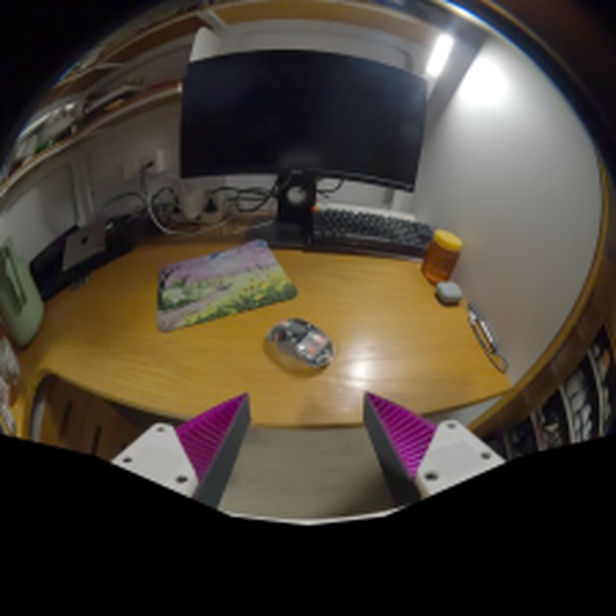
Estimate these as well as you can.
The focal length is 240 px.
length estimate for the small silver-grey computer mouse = 9 cm
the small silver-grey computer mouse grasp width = 5 cm
